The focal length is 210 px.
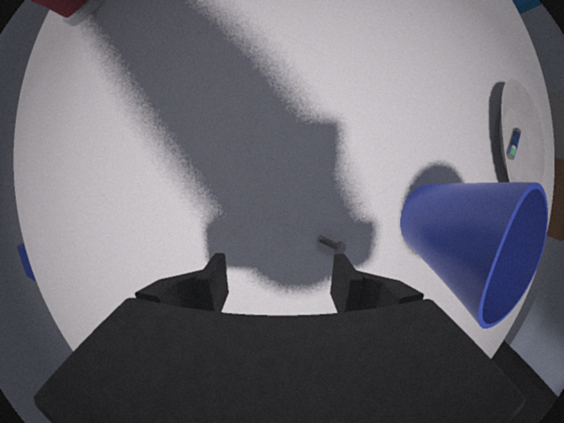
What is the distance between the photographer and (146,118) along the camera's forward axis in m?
0.124

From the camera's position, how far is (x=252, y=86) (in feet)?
0.399

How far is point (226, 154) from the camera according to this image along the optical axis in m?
0.131

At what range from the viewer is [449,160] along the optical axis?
131mm

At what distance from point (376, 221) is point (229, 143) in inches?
4.64

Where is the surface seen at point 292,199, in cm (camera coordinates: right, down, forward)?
(0.7, -0.8, 13.8)

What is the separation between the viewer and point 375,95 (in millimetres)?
122

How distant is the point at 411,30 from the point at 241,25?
146 millimetres

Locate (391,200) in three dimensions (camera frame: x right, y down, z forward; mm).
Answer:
(81, -8, 138)

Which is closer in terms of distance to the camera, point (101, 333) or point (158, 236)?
point (101, 333)

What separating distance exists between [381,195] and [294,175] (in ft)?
0.211

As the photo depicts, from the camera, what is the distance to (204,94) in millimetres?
122

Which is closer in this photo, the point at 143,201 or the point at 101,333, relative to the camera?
the point at 101,333

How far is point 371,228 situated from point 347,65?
0.398 feet

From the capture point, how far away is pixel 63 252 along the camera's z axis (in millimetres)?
149

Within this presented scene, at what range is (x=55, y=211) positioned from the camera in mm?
138

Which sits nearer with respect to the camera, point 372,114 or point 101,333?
point 101,333
